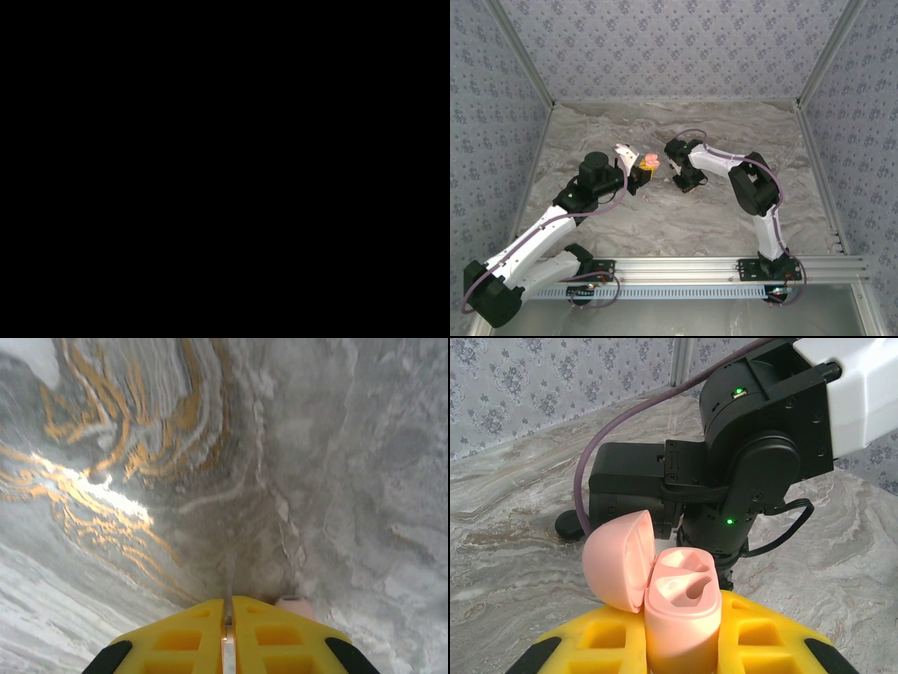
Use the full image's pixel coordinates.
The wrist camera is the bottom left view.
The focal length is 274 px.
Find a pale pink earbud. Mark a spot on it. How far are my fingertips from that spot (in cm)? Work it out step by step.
Where the fingertips would meet: pixel (227, 609), depth ≈ 9.3 cm
Pale pink earbud: pixel (297, 605), depth ≈ 9.2 cm
Forward = object depth - fingertip depth = 9.2 - 9.3 = -0.1 cm
Right of the fingertips ≈ 2.4 cm
Down from the fingertips ≈ -0.2 cm
Straight-line distance = √(forward² + right² + down²) = √((-0.1)² + 2.4² + (-0.2)²) = 2.4 cm
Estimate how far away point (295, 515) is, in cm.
8.0
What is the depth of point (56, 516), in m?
0.080
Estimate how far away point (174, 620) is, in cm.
7.5
